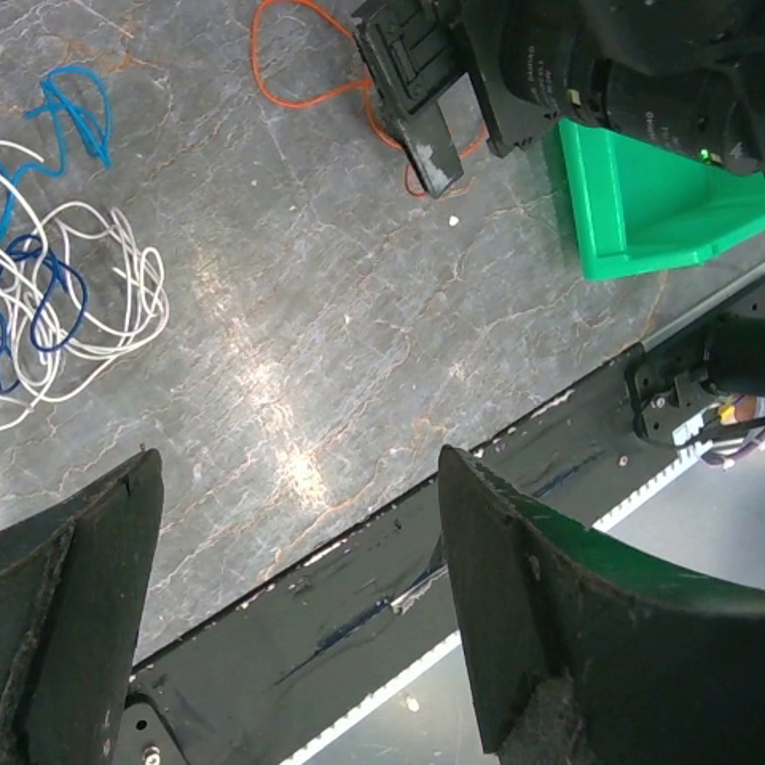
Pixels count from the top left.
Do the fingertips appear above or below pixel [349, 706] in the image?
The fingertips appear above pixel [349, 706] in the image.
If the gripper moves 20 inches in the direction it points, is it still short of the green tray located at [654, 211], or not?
no
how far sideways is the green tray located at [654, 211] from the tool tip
Maybe 0.267 meters right.
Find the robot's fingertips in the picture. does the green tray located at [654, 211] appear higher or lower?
In the picture, the green tray located at [654, 211] appears higher than the robot's fingertips.
